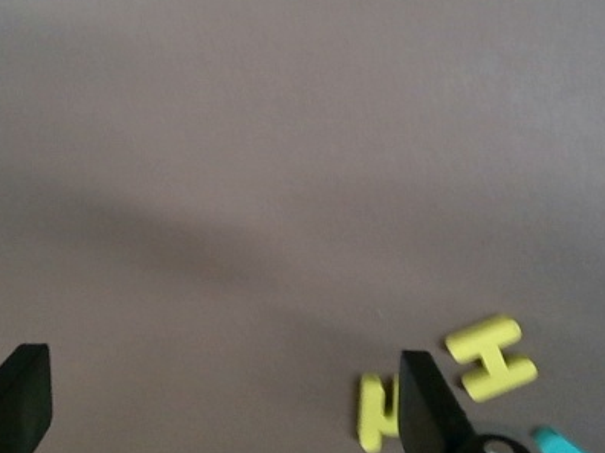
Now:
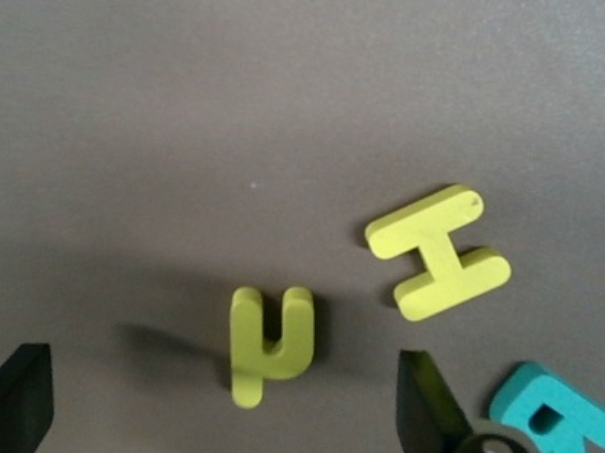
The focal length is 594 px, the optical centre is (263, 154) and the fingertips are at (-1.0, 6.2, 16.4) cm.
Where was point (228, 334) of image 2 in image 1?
[359, 402]
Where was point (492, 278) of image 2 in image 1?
[526, 376]
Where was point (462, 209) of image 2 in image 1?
[506, 331]
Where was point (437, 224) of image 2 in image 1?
[491, 340]
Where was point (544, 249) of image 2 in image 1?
[559, 358]
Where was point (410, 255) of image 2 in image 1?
[475, 359]
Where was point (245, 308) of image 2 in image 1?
[372, 387]
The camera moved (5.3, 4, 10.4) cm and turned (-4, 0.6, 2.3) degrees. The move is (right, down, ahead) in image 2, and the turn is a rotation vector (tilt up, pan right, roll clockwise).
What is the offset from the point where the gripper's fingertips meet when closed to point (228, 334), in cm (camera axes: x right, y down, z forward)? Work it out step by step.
Same point in image 1: (359, 402)
Lens distortion: small
Without the rotation = (359, 402) rotated by (4, -0.6, -2.3) degrees = (359, 350)
Shift in x = 359 − 228 = 131 px
Pixels from centre = 359 − 263 = 96 px
Depth = (focal length × move right − pixels from centre × move ahead) / shift = (594 × 5.3 − 96 × 10.4) / 131 = (3148.2 − 998.4) / 131 = 2149.8 / 131 = 16.4 cm
Right of the camera = (x − centre x) × depth / focal length = (228 − 263) × 16.4 / 594 = -1.0 cm
Down from the camera = (y − centre y) × depth / focal length = (334 − 154) × 16.4 / 594 = 5.0 cm
From the fingertips = (right, down, depth) − fingertips = (-1.0, 5.0, 16.4) − (-1.0, 6.2, 16.4) = (0.0, -1.2, 0.0) cm
Between the fingers? maybe
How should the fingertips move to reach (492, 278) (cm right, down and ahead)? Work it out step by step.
Same point in image 1: (526, 376)
Lens distortion: small
Without the rotation = (526, 376) rotated by (4, -0.6, -2.3) degrees = (520, 319)
Shift in y = 319 − 278 = 41 px
Pixels from centre = 319 − 154 = 165 px
Depth = (focal length × move down − pixels from centre × move ahead) / shift = (594 × 4 − 165 × 10.4) / 41 = (2376 − 1716) / 41 = 660 / 41 = 16.1 cm
Right of the camera = (x − centre x) × depth / focal length = (492 − 263) × 16.1 / 594 = 6.2 cm
Down from the camera = (y − centre y) × depth / focal length = (278 − 154) × 16.1 / 594 = 3.4 cm
From the fingertips = (right, down, depth) − fingertips = (6.2, 3.4, 16.1) − (-1.0, 6.2, 16.4) = (7.2, -2.8, -0.3) cm
Between the fingers? no
